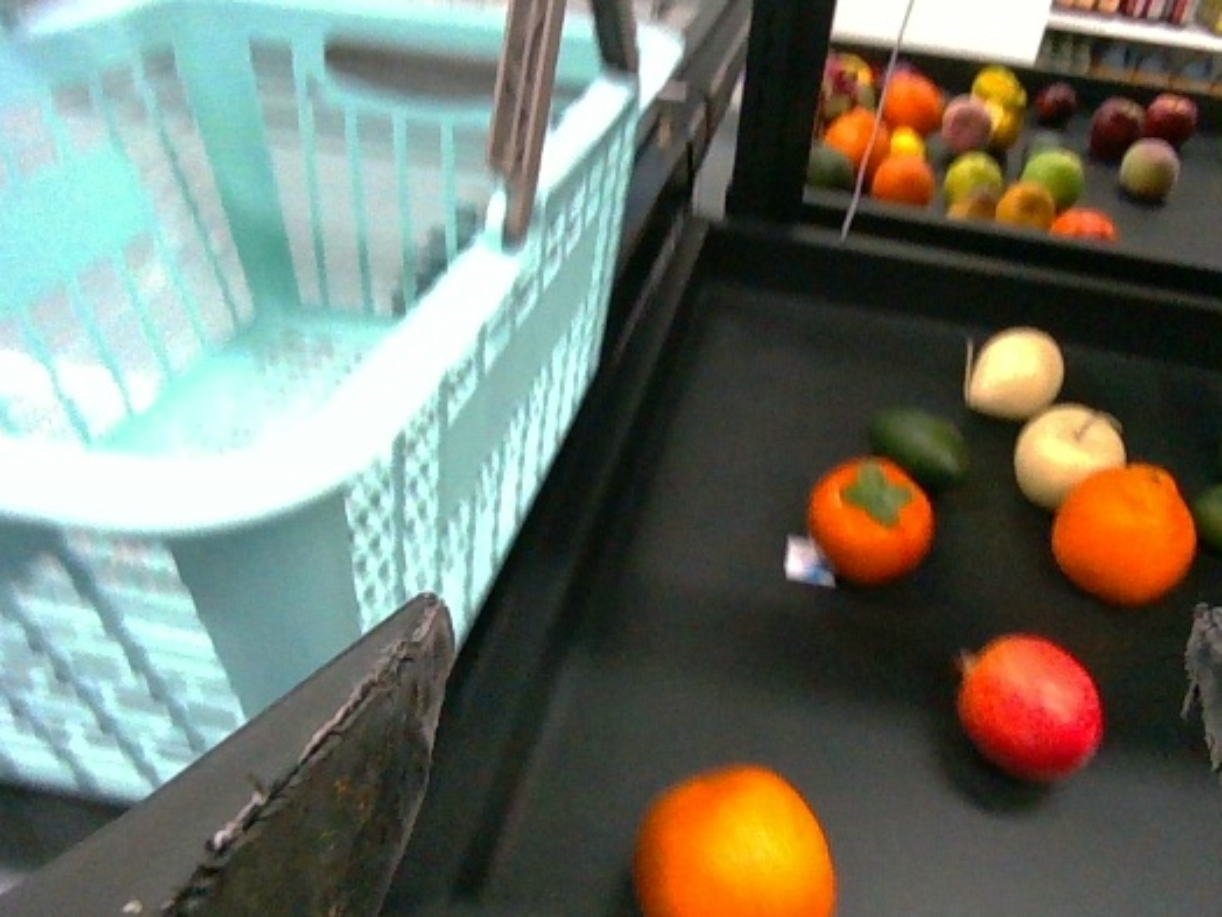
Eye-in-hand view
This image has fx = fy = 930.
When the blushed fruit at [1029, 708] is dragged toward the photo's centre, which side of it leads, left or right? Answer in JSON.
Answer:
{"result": "left"}
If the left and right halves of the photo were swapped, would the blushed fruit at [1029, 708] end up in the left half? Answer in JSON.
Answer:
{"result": "yes"}
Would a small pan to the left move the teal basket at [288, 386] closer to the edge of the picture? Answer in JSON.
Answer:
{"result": "no"}
